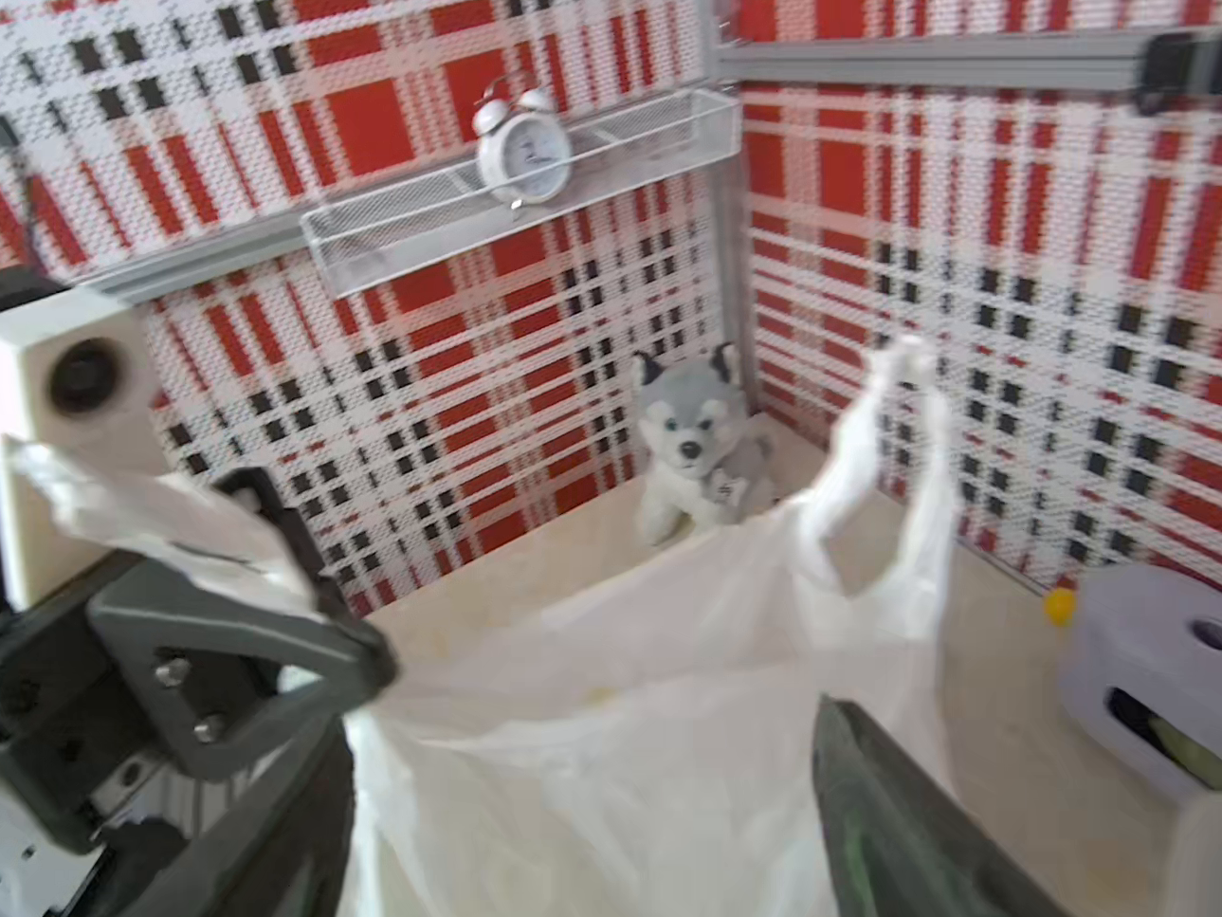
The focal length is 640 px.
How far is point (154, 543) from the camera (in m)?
0.164
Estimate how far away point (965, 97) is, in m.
0.526
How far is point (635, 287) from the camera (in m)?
0.832
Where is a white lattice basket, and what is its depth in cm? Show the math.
Location: (429, 214)
Edge pixels: (314, 256), (740, 114)
Size in pixels = sqrt((740 - 314)**2 + (256 - 114)**2) = 449 px
Actual size ~ 45.1 cm
Distance from the camera = focal length * actual size / size in pixels = 640 * 45.1 / 449 = 64.3 cm
